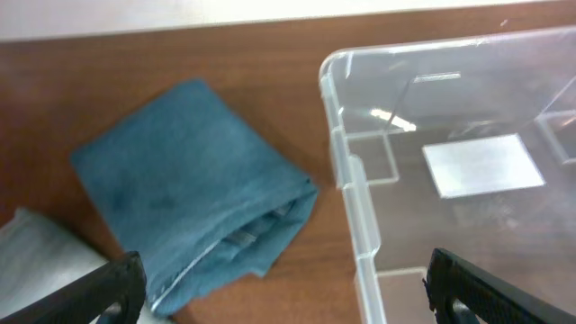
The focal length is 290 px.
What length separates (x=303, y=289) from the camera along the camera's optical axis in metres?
0.309

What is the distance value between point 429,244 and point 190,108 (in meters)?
0.324

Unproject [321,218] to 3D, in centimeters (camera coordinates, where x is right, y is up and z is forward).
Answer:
(3.9, -6.5, 34.5)

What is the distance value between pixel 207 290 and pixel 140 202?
113mm

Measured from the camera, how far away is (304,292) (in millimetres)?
308

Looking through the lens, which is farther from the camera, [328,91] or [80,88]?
[80,88]

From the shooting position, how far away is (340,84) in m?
0.302

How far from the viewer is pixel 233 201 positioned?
0.964 ft

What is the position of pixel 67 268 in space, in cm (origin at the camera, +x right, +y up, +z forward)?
(-22.4, -10.7, 29.3)

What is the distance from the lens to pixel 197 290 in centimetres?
29.5

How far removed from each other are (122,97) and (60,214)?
19.1 centimetres

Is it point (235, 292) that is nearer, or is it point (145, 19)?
point (235, 292)

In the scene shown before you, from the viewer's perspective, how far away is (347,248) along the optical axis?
326 mm

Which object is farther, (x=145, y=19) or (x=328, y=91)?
(x=145, y=19)

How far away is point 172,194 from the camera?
0.302 metres

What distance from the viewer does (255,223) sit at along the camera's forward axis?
309 millimetres

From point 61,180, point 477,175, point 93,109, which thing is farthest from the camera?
point 93,109

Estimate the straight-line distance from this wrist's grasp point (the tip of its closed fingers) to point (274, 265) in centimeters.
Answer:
24.2

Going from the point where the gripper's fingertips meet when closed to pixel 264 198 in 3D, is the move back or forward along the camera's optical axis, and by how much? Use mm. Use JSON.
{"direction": "forward", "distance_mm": 204}

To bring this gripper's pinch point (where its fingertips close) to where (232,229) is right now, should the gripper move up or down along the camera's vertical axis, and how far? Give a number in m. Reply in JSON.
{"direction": "down", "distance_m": 0.032}

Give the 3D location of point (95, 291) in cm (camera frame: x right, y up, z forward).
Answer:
(-4.8, -3.2, 7.1)

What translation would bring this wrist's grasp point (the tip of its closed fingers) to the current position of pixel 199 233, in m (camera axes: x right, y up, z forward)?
(-0.085, -0.034, 0.185)

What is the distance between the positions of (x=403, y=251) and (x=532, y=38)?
0.244m

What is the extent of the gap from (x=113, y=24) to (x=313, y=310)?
1.867 ft

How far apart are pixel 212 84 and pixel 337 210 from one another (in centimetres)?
27.4

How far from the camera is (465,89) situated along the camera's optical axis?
1.081 feet

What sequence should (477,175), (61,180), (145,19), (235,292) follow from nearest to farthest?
(235,292)
(477,175)
(61,180)
(145,19)
